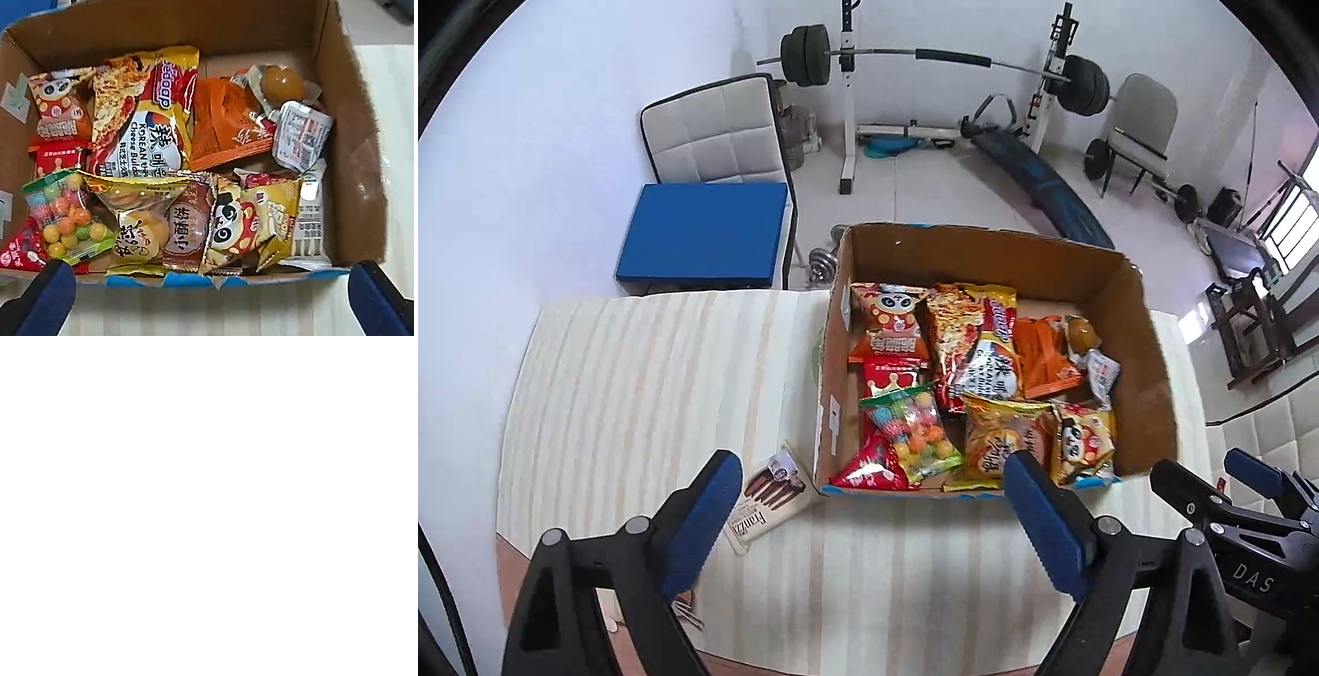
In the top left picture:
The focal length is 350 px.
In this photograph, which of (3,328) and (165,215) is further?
(165,215)

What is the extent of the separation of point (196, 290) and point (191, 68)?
0.22m

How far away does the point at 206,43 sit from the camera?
0.36m

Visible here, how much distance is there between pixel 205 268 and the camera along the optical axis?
0.25 meters

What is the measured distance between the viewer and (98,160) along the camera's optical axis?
31.9cm

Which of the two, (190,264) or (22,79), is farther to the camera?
(22,79)

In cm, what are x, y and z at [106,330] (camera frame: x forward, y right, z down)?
(30.6, -9.7, 15.8)

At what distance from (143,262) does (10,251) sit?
12.7 cm

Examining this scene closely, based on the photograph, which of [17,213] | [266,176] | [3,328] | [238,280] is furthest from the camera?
[17,213]

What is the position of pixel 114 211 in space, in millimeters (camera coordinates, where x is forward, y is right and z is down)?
(265, -72, 34)

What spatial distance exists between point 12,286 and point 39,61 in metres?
0.26

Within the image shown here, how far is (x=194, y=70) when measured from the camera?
1.162 ft

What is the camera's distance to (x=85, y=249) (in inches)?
12.12

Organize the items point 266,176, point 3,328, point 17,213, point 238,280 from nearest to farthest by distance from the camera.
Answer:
point 3,328 → point 238,280 → point 266,176 → point 17,213

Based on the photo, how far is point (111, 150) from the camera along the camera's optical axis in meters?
0.32

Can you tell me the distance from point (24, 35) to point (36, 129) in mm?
110

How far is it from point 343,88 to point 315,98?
6.7 cm

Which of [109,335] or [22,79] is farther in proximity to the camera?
[22,79]

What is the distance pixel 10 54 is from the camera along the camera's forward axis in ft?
1.07

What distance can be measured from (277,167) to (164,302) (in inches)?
6.43

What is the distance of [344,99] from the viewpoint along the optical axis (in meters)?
0.27

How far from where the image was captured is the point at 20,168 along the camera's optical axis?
0.34m

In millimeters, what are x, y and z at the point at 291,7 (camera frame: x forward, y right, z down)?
(306, 81, -153)
